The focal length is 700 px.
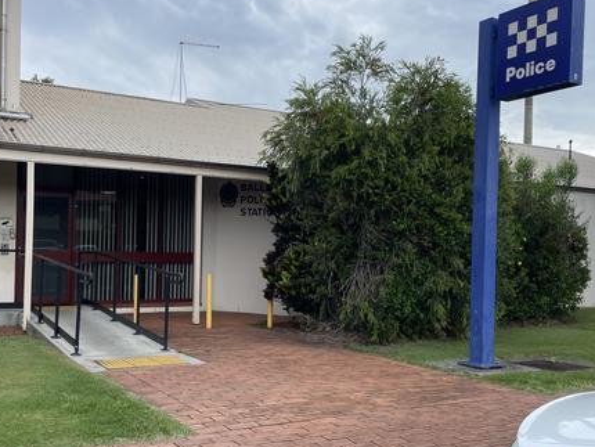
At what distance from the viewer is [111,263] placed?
1284cm

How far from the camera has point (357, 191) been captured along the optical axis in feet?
33.6

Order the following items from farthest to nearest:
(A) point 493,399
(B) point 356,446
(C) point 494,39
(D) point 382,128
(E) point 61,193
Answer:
(E) point 61,193, (D) point 382,128, (C) point 494,39, (A) point 493,399, (B) point 356,446

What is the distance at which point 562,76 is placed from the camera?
25.4ft

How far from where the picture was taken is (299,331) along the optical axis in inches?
454

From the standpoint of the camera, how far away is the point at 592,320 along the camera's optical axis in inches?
604

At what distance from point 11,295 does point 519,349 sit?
8256 millimetres

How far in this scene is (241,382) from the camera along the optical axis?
24.1 ft

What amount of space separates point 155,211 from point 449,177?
229 inches

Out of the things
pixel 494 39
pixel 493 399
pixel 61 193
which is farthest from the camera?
pixel 61 193

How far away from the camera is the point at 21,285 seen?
11.7 m

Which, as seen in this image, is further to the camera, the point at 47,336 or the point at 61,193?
the point at 61,193

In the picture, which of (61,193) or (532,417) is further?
(61,193)

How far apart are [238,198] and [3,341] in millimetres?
5885

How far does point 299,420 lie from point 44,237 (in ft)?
25.6

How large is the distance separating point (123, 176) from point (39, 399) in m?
7.42

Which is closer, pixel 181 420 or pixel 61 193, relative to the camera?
pixel 181 420

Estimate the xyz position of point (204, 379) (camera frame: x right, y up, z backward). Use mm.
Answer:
(-994, -1664, -7377)

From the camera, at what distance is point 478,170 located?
8792 millimetres

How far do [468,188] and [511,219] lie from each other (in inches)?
52.8

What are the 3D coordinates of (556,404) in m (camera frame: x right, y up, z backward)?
(1.04, -0.73, -2.82)

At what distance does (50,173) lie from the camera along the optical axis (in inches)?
482

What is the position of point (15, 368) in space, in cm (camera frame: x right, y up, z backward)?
(-305, -157, -745)
